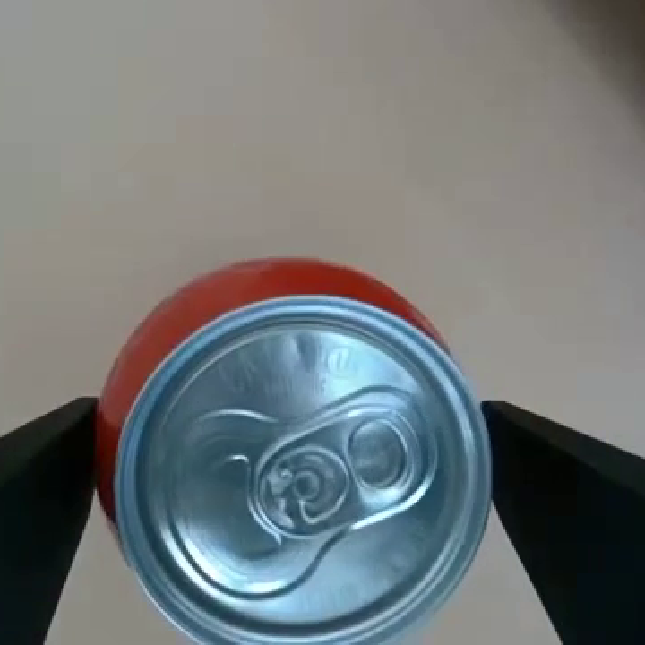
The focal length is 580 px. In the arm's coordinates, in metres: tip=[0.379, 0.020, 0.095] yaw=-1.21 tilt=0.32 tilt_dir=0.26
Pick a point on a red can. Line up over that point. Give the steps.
Red can: at (285, 475)
Going straight down, the gripper lands at: (296, 423)
Offset right in the image ≈ -0.005 m
Offset up in the image ≈ -0.004 m
Image right, in the arm's axes = (cos(yaw), sin(yaw)) = (cos(-1.21), sin(-1.21)) = (0.353, -0.936)
Image up, in the arm's axes = (-sin(yaw), cos(yaw)) = (0.936, 0.353)
Move = offset right × image right + offset up × image up = -0.005 × (0.353, -0.936) + (-0.004) × (0.936, 0.353) = (-0.006, 0.003) m
New position = tip + move = (0.379, 0.020) + (-0.006, 0.003) = (0.373, 0.023) m
Distance to move = √((-0.006)² + 0.003²) = 0.007 m
Lined up already (within 0.02 m)? 0.007 < 0.02, so yes
